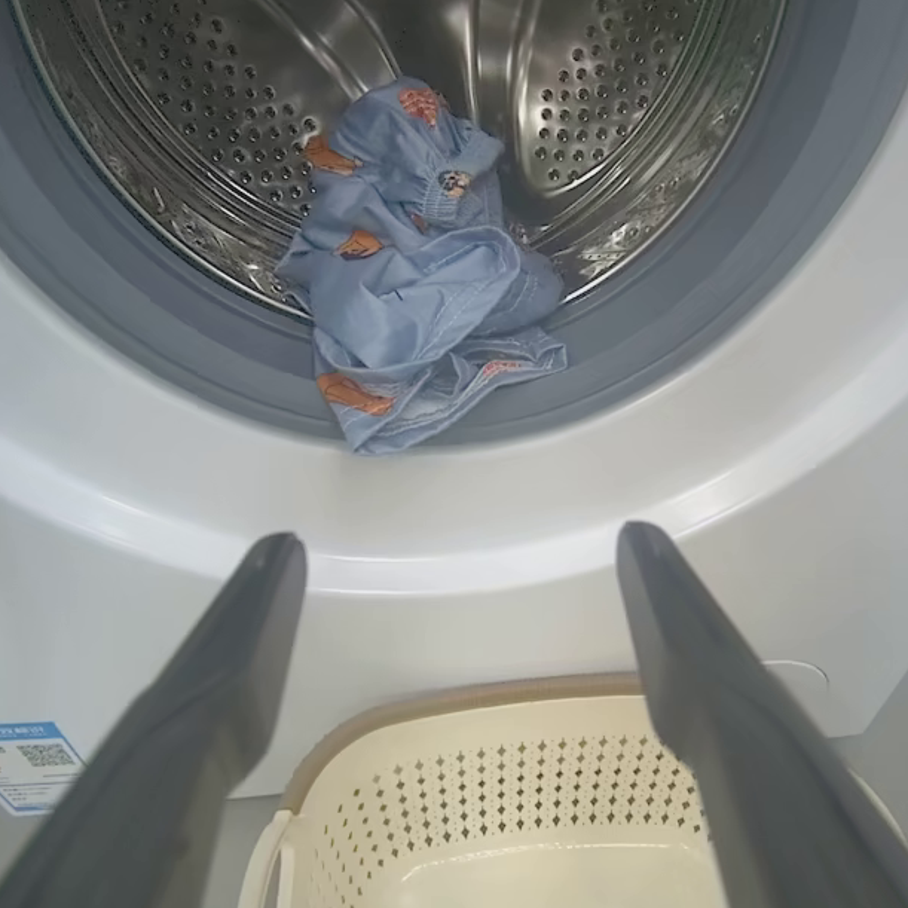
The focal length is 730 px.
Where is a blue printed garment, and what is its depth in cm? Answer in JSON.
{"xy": [427, 293], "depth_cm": 29.9}
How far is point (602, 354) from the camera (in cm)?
30.9
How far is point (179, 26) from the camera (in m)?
0.528
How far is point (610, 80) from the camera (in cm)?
59.2
